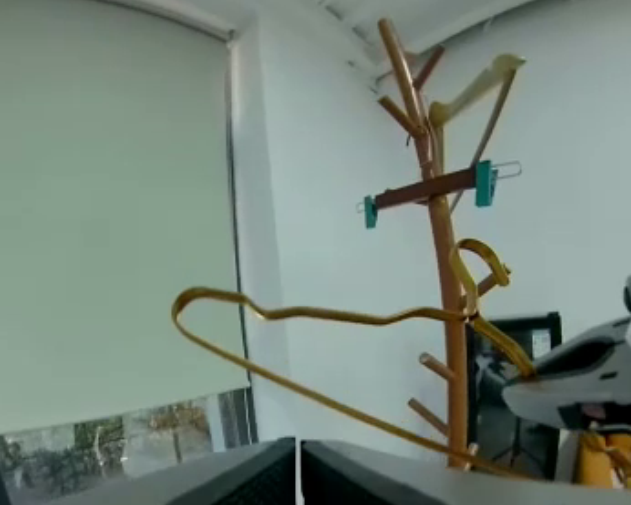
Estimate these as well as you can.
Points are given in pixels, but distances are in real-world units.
Q: Measure how far point x=97, y=309 and point x=192, y=369 are from each other. Roughly is fine. Reply in plain English.
A: Estimated: 346 mm.
Q: From where this photo was taken, how far away is point x=170, y=347? Roughly is fine. Reply in plain English.
A: I'd say 739 mm.
Q: Please tell me the depth of point x=462, y=372 as seen from the camera. Roughly is fine. Reply in plain English.
A: I'd estimate 378 mm.
Q: If I drew a straight line from point x=170, y=347 to point x=77, y=412, how long would it be? Roughly is fine. Reply in plain English.
A: They're about 332 mm apart.
Q: Depth check: is point x=77, y=412 in front of point x=192, y=369 from the camera's point of view?
A: Yes
Q: What's the distance from my viewpoint to point x=95, y=480? Roughly is fine. Reply in plain English.
A: The depth is 591 mm.
